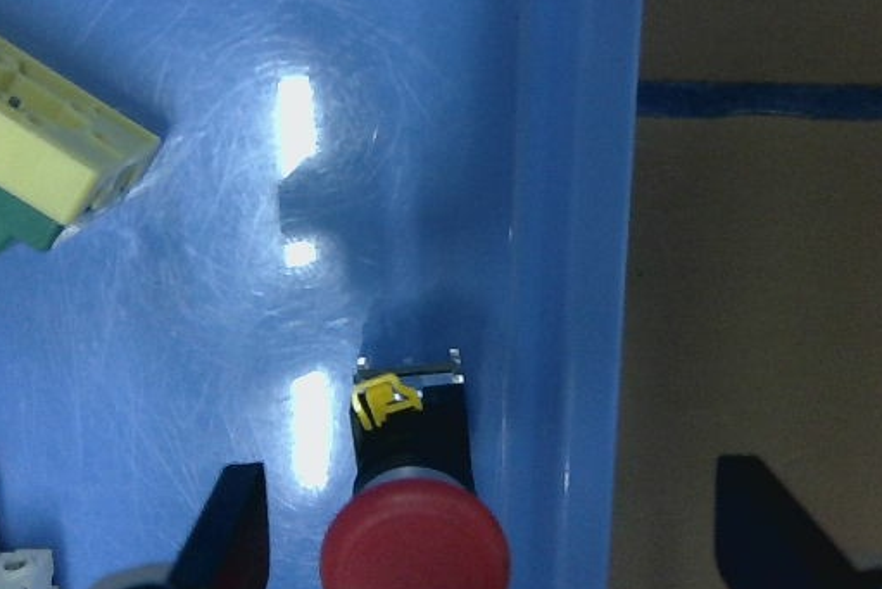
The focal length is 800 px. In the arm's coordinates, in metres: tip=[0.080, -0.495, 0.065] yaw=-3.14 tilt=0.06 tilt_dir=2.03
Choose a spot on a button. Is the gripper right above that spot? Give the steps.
Button: at (415, 548)
Spot straight below the gripper: (470, 399)
Gap right in the image ≈ -0.015 m
Gap up in the image ≈ -0.011 m
Image right, in the arm's axes = (cos(yaw), sin(yaw)) = (cos(-3.14), sin(-3.14)) = (-1.000, -0.002)
Image up, in the arm's axes = (-sin(yaw), cos(yaw)) = (0.002, -1.000)
Move = gap right × image right + gap up × image up = -0.015 × (-1.000, -0.002) + (-0.011) × (0.002, -1.000) = (0.015, 0.011) m
Target = tip + move = (0.080, -0.495) + (0.015, 0.011) = (0.095, -0.484) m
Length of the move = √(0.015² + 0.011²) = 0.019 m
Lined up (within 0.02 m)? 0.019 < 0.02, so yes
